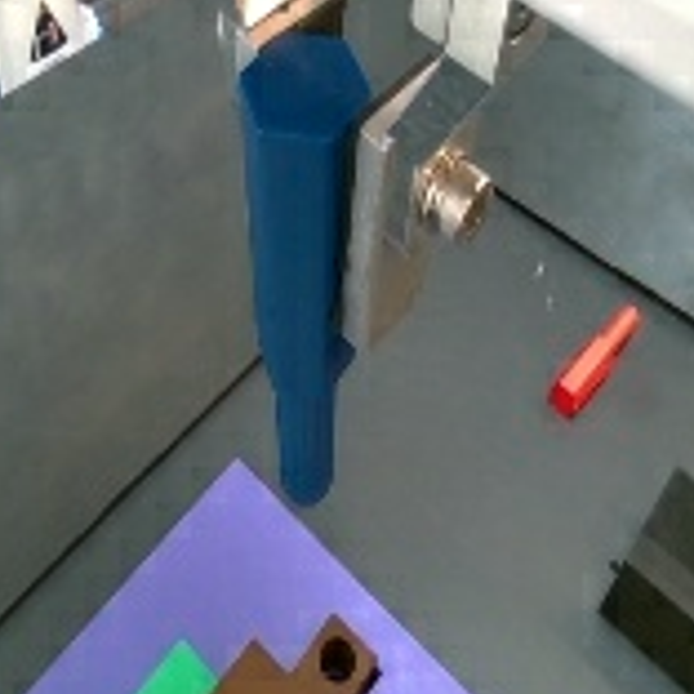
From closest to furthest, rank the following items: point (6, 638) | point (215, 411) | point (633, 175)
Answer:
point (6, 638) → point (215, 411) → point (633, 175)

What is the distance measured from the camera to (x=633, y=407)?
0.550 meters

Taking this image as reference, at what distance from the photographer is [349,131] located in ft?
0.395

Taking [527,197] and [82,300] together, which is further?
[527,197]

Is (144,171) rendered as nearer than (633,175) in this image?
Yes

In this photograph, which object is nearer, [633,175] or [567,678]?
[567,678]

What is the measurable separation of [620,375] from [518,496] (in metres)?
0.132

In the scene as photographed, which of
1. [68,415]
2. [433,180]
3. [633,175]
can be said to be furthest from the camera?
[633,175]

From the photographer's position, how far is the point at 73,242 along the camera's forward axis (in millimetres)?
454

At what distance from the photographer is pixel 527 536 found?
0.482m

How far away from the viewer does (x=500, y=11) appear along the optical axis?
10.1 centimetres

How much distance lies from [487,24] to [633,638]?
0.410 metres

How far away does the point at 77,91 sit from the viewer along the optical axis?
0.460 metres

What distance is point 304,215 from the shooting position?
0.125 metres

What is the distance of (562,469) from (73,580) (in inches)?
13.61

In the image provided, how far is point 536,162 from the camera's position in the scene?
25.93 inches

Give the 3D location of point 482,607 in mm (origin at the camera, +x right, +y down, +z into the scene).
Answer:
(87, 126, 450)

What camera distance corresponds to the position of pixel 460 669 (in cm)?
42.6

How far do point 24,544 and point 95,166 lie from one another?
0.194 m

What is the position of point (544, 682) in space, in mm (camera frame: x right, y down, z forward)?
(120, 154, 426)

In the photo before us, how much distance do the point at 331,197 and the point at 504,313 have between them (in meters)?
0.491

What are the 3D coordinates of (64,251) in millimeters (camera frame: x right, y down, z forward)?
(-187, -48, 449)

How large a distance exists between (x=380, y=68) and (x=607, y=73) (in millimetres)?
198
